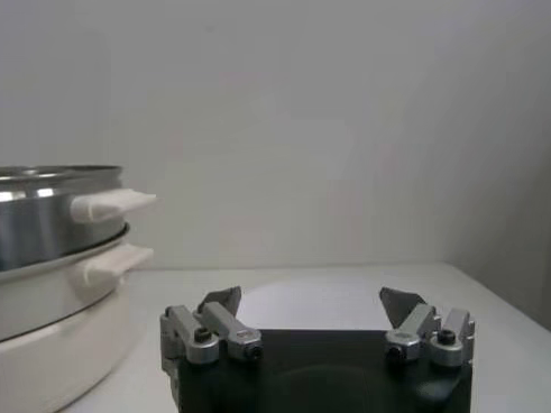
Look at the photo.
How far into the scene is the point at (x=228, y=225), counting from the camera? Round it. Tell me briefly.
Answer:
Somewhere near 74 cm.
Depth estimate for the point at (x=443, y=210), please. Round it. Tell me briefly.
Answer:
It's roughly 73 cm from the lens.
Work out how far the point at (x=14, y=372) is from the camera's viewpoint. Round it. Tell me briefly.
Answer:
Close to 31 cm.
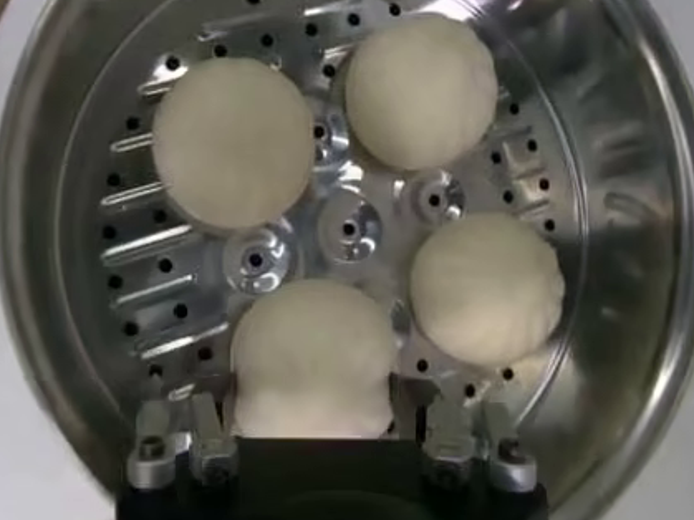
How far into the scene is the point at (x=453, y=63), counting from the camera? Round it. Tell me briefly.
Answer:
Somewhere near 26 cm.
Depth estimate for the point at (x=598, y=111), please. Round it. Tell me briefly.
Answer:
It's roughly 28 cm from the lens.
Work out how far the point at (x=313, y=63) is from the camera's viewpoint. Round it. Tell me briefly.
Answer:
Close to 28 cm.
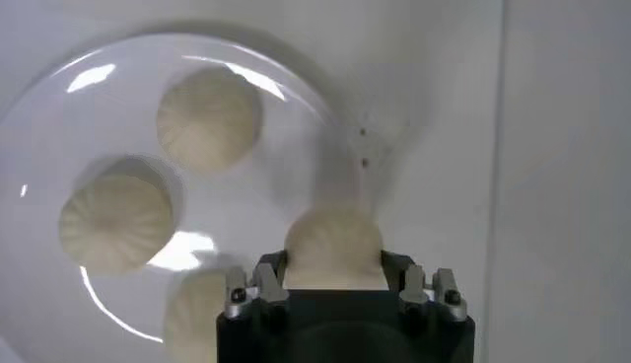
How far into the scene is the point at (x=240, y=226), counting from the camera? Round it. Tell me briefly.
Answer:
Somewhere near 32 cm.
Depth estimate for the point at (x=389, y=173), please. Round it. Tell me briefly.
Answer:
It's roughly 36 cm from the lens.
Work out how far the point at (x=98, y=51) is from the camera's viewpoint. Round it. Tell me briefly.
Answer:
Close to 28 cm.
